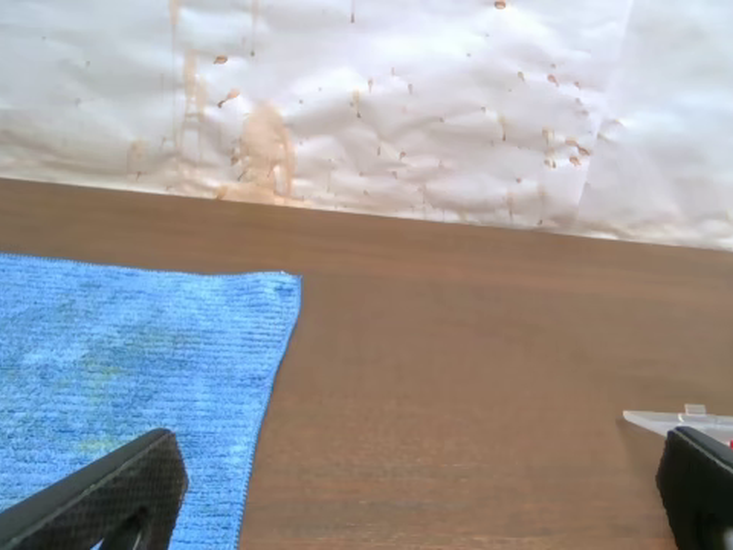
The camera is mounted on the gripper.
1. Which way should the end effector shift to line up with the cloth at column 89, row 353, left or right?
left
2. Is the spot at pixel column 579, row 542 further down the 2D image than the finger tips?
yes
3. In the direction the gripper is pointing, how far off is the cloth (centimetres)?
19.4
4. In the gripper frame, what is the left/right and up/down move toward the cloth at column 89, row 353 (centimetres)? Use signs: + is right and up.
[-23.5, -12.5]
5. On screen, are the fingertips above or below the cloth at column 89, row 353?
below
